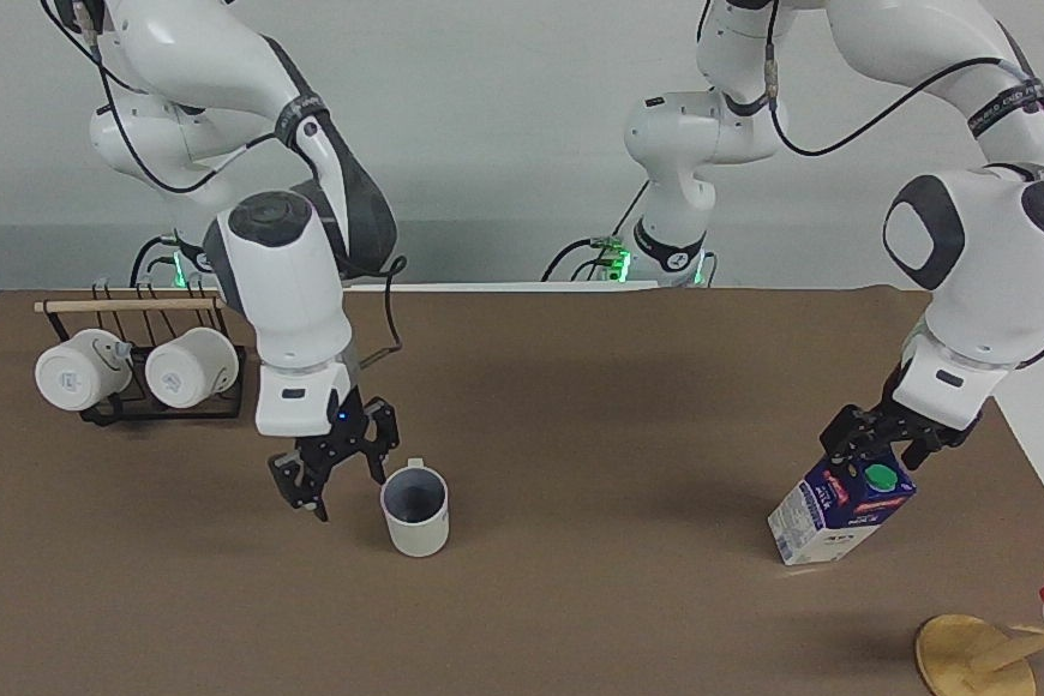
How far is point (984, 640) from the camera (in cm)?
89.5
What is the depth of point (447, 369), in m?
1.15
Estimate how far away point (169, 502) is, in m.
1.00
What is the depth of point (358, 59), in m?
1.55
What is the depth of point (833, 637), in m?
0.90
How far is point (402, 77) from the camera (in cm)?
158.5
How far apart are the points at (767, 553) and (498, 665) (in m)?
0.39
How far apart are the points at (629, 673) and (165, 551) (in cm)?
60.2
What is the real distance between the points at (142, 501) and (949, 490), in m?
1.12
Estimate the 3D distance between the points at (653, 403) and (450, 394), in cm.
30.7
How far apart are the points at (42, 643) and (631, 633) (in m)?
0.71
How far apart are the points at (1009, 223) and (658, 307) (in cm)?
66.0
